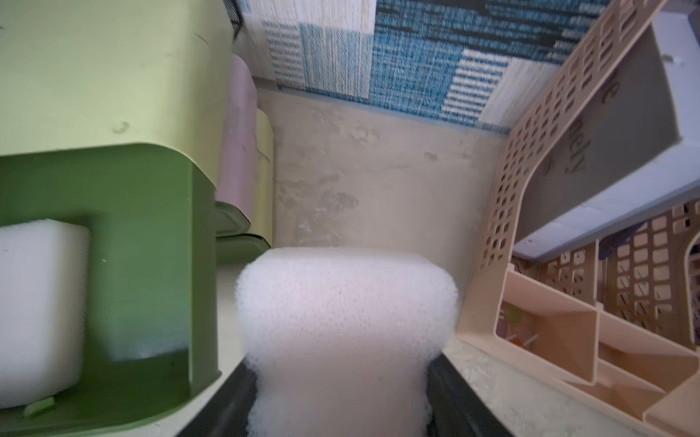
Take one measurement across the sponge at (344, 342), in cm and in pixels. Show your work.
Actual size ≈ 7.1 cm
Endpoints: (243, 342), (444, 342)
Size in the image = 444 - 243 = 201 px
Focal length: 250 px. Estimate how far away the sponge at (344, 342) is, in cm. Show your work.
Distance from the camera = focal length × actual size / size in the image = 250 × 7.1 / 201 = 8.8 cm
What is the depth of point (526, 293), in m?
0.262
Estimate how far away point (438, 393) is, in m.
0.076
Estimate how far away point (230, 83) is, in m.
0.270
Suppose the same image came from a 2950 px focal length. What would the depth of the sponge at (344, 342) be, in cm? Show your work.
Distance from the camera = focal length × actual size / size in the image = 2950 × 7.1 / 201 = 104.2 cm
